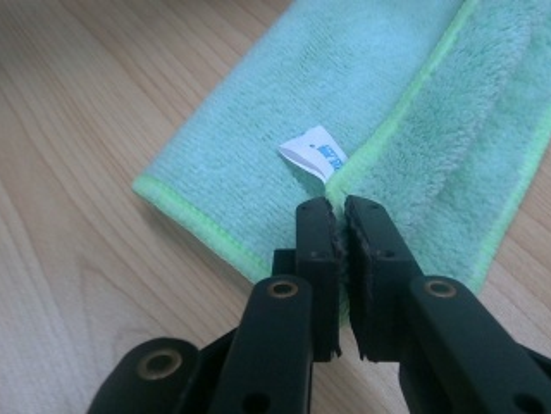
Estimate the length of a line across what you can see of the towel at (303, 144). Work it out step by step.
Physical size ≈ 13.6 cm
Opposite edges: (166, 144), (546, 144)
Apparent size = 546 − 166 = 380 px
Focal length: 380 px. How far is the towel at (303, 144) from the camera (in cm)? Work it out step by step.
Distance = focal length × physical size ÷ apparent size = 380 × 13.6 ÷ 380 = 13.6 cm
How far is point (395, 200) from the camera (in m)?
0.114
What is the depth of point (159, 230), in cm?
13.8
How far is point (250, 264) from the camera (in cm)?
10.4
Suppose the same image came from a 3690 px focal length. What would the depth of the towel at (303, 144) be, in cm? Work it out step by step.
Distance = focal length × physical size ÷ apparent size = 3690 × 13.6 ÷ 380 = 132.1 cm
